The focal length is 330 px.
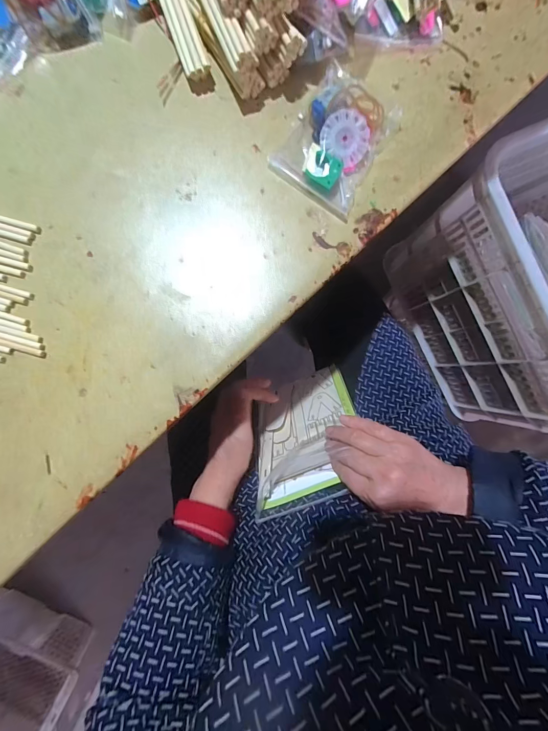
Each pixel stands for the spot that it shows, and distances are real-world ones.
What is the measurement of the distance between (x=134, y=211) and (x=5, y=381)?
0.174 meters

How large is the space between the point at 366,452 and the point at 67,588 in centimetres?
108.4

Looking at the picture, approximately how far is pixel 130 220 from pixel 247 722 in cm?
33.4

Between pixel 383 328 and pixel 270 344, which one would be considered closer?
pixel 383 328

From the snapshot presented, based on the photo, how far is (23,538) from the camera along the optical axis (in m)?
0.255

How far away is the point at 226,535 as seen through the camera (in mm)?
362

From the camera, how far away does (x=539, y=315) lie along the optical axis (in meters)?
0.405

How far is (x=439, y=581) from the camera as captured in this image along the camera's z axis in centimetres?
18.0

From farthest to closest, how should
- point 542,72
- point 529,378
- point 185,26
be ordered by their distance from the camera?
1. point 529,378
2. point 542,72
3. point 185,26

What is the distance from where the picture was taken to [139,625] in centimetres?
30.4

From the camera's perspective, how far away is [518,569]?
0.183m

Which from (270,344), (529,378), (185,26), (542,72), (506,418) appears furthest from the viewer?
(270,344)

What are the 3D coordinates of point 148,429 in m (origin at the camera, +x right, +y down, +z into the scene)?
(-0.102, 0.052, 0.264)

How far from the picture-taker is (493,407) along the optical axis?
0.581m

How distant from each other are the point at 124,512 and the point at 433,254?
1.119 metres

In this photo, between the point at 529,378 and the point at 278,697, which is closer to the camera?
the point at 278,697

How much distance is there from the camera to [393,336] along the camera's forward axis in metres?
0.475

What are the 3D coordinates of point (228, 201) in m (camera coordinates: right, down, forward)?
(-0.039, -0.141, 0.279)

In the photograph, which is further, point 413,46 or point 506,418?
point 506,418

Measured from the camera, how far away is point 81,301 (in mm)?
269

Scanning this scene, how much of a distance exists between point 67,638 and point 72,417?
100.9 cm

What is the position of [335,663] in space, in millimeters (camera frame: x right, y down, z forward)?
(32, 155, 169)

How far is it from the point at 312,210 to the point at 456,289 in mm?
369
